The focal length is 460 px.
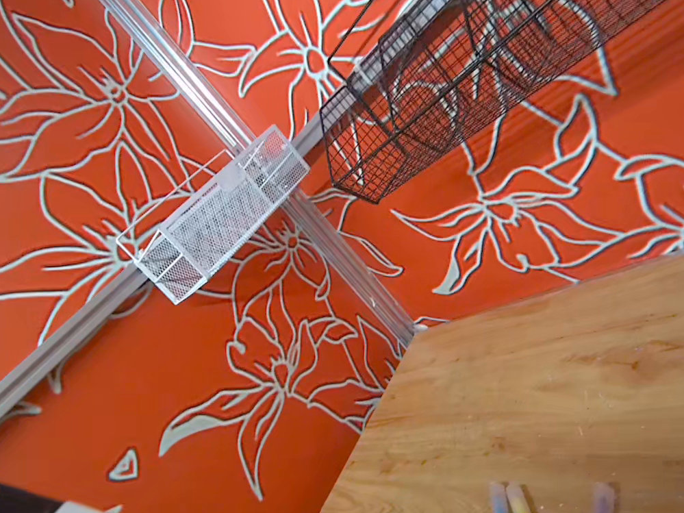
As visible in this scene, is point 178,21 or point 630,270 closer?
point 630,270

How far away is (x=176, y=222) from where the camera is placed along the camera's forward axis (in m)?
0.56

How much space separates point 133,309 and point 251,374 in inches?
7.93

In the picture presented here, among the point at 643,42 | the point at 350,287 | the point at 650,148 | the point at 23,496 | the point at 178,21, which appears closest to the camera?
the point at 23,496

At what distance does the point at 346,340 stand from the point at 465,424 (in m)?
0.32

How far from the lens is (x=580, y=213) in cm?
60.9

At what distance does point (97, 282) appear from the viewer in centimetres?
64.8

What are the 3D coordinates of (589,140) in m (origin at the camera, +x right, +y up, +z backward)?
(0.291, 0.127, -0.553)

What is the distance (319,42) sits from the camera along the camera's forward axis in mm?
655

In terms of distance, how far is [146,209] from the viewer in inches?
28.44

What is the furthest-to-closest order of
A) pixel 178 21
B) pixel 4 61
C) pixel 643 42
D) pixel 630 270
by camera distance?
pixel 178 21 > pixel 4 61 > pixel 630 270 > pixel 643 42

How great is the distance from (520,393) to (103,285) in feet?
1.90

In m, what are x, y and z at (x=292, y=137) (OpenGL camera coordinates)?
(-0.084, 0.185, -0.788)

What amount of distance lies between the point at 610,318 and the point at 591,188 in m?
0.15

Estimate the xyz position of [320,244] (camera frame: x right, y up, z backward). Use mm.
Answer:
(-43, 20, -881)

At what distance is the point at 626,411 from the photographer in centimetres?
42.8

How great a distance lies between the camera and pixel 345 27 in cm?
62.2

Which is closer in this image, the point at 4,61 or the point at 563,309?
the point at 563,309

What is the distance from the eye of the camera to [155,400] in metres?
0.64

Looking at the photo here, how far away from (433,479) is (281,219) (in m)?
0.50

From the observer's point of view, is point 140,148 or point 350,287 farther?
point 350,287

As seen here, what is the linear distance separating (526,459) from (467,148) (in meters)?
0.38

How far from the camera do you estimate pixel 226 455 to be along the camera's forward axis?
0.67 metres
